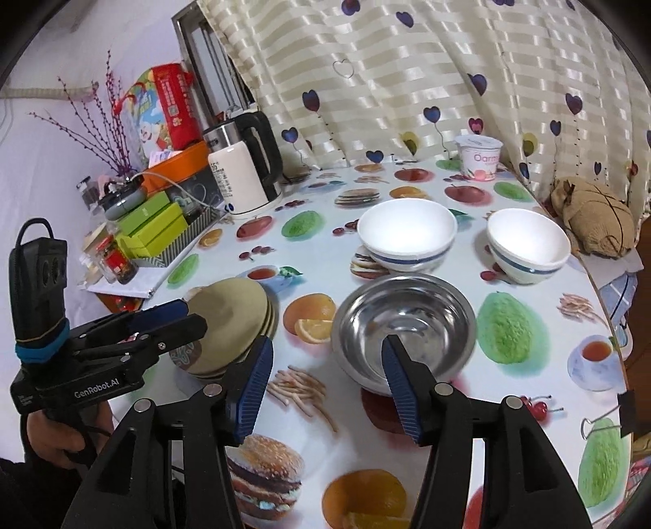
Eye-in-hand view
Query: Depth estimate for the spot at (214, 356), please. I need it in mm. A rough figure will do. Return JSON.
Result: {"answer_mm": 248}
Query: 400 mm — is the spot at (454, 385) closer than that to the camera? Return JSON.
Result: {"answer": true}
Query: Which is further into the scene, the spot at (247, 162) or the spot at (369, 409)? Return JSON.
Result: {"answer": "spot at (247, 162)"}
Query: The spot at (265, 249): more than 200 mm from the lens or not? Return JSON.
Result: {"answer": true}
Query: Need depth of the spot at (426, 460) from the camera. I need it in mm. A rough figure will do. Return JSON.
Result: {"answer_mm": 147}
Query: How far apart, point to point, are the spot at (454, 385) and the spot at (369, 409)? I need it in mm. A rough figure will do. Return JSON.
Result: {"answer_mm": 80}
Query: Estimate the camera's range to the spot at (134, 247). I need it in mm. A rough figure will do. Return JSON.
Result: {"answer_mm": 519}
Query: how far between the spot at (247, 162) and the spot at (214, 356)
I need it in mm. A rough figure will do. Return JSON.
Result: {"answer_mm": 424}
